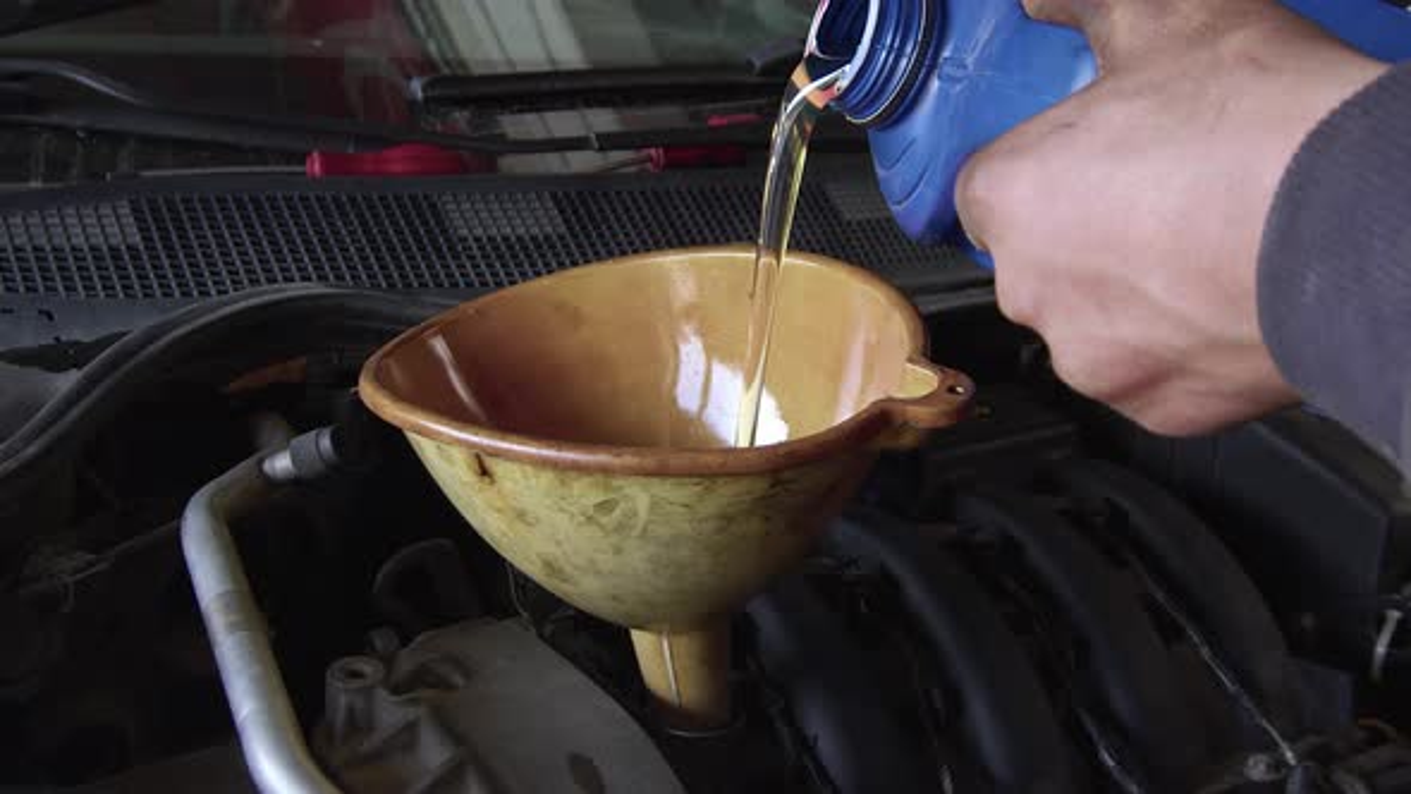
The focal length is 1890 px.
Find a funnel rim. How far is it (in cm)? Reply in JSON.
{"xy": [627, 455], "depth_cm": 55.6}
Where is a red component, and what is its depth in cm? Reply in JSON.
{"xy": [395, 163], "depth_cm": 84.8}
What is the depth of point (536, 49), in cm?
91.3
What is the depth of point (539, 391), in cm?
69.4
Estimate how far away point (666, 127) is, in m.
0.90
